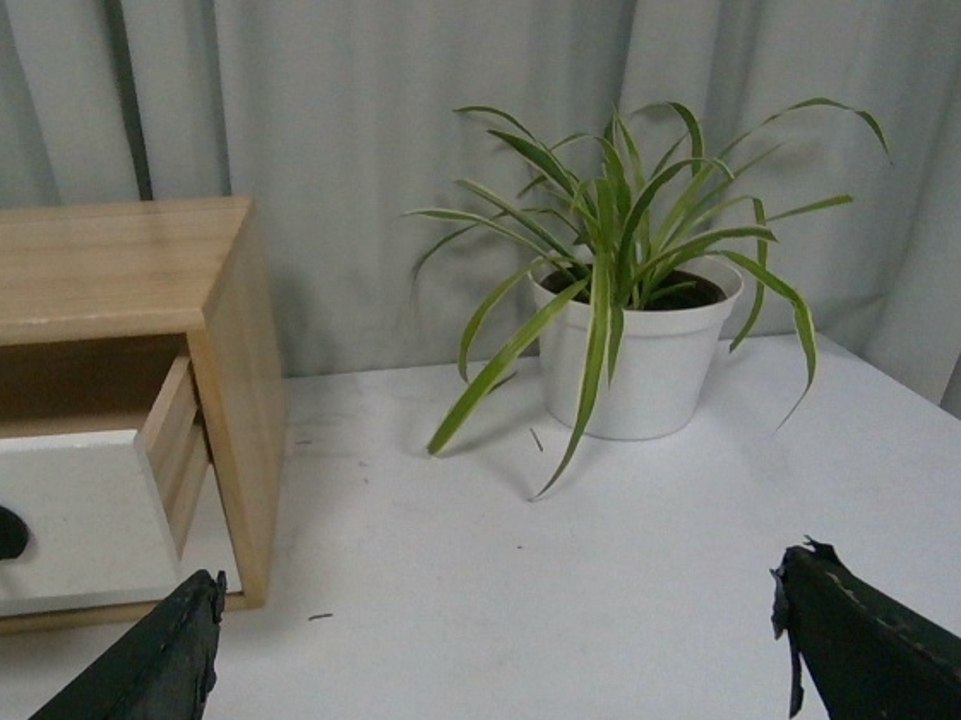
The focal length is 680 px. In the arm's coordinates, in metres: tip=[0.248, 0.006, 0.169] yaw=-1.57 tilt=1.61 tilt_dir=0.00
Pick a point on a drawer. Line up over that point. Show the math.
Drawer: pixel (38, 516)
Where the gripper would land: below the picture
Offset right in the picture ≈ -0.163 m
Offset up in the picture ≈ 0.147 m
Picture right, in the arm's axes = (cos(yaw), sin(yaw)) = (cos(-1.57), sin(-1.57)) = (0.001, -1.000)
Picture up, in the arm's axes = (-sin(yaw), cos(yaw)) = (1.000, 0.001)
Move = offset right · picture right + offset up · picture up = -0.163 · (0.001, -1.000) + 0.147 · (1.000, 0.001) = (0.147, 0.163) m
New position = tip + move = (0.248, 0.006) + (0.147, 0.163) = (0.395, 0.169) m
Length of the move = √(0.147² + 0.163²) = 0.219 m
Lined up before the move (within 0.02 m)? 0.219 ≥ 0.02, so no
